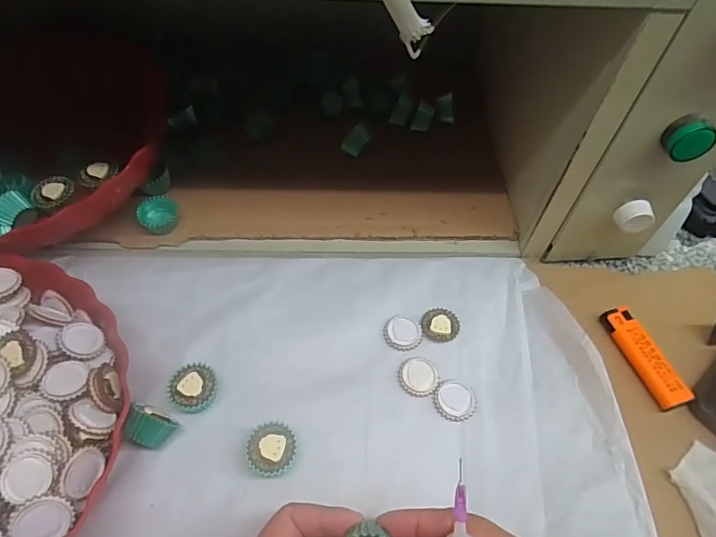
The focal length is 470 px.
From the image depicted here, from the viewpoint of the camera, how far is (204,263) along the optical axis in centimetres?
38.8

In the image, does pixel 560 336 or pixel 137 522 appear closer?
pixel 137 522

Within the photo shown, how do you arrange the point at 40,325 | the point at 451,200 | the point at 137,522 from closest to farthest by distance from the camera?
the point at 137,522 → the point at 40,325 → the point at 451,200

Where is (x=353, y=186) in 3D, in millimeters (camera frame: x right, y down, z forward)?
(-4, -78, 444)

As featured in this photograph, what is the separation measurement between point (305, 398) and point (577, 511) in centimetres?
18.5

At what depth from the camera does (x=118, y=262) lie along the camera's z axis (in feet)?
1.272

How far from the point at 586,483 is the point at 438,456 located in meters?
0.092

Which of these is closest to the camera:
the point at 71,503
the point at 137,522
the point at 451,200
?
the point at 71,503

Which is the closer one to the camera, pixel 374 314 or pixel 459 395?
pixel 459 395

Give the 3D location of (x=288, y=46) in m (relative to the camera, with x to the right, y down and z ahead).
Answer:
(-0.078, -0.248, 0.525)

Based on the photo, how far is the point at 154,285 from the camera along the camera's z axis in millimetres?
376

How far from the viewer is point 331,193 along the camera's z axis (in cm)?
43.7

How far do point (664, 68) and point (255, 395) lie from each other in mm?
329

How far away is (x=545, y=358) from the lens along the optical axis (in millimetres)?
345

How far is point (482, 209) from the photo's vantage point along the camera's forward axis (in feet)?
1.403

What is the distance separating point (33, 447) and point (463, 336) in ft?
0.931

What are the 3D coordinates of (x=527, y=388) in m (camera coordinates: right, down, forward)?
(0.120, 0.085, 0.332)

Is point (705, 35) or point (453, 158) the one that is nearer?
point (705, 35)

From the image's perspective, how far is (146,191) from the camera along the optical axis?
410 mm

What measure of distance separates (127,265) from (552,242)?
0.356 m

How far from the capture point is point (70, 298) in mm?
334

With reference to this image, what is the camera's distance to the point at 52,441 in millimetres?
268

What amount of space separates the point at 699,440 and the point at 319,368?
10.60 inches
